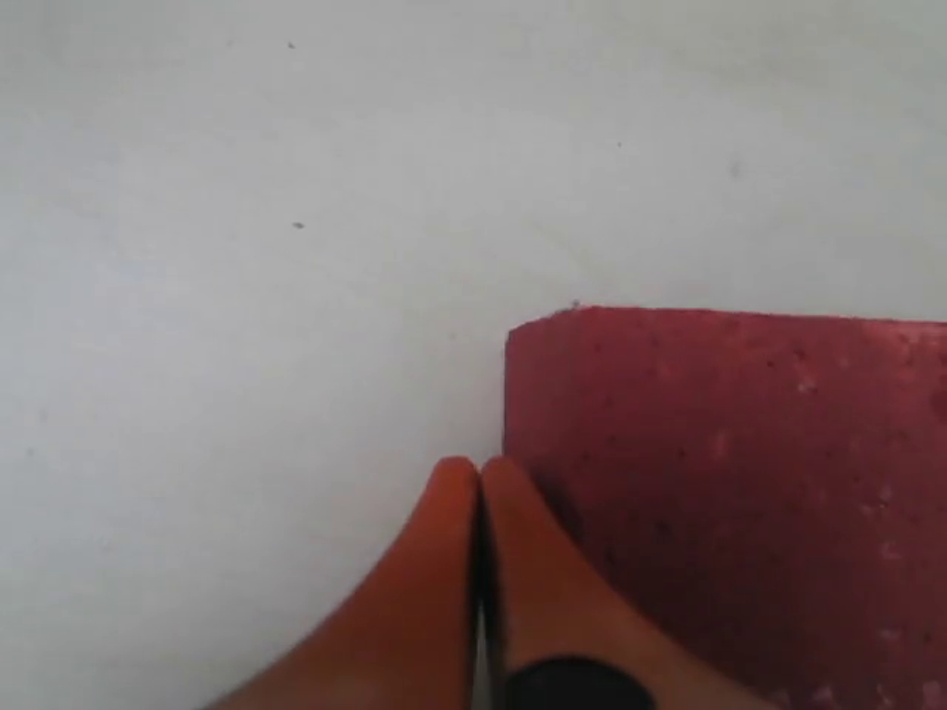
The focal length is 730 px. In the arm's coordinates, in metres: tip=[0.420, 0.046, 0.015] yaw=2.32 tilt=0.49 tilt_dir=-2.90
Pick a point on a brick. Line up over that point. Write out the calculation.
Brick: at (740, 490)
Going straight down, the gripper lands at: (446, 489)
Error right in the image ≈ 0.030 m
Error up in the image ≈ 0.007 m
Image right, in the arm's axes = (cos(yaw), sin(yaw)) = (cos(2.32), sin(2.32)) = (-0.681, 0.732)
Image up, in the arm's axes = (-sin(yaw), cos(yaw)) = (-0.732, -0.681)
Move = error right × image right + error up × image up = 0.030 × (-0.681, 0.732) + 0.007 × (-0.732, -0.681) = (-0.026, 0.017) m
New position = tip + move = (0.420, 0.046) + (-0.026, 0.017) = (0.394, 0.063) m
Distance to move = √((-0.026)² + 0.017²) = 0.031 m
Lined up before the move (within 0.02 m)? 0.031 ≥ 0.02, so no
